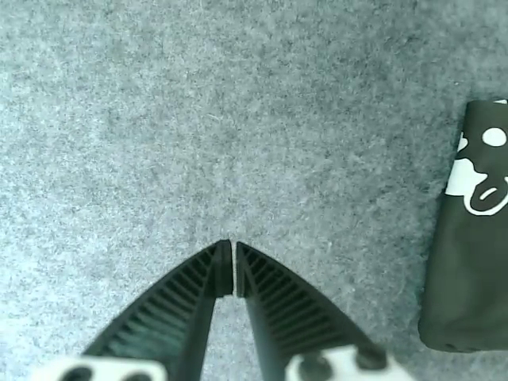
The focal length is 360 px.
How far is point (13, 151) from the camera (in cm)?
22.4
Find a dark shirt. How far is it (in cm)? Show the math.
Position in the image: (468, 239)
Endpoints: (463, 122), (463, 352)
Span in pixels = 352 - 122 = 230 px
True span ~ 15.2 cm
Depth = focal length * true span / span in pixels = 360 * 15.2 / 230 = 23.8 cm
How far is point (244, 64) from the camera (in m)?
0.211
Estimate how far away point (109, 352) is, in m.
0.076
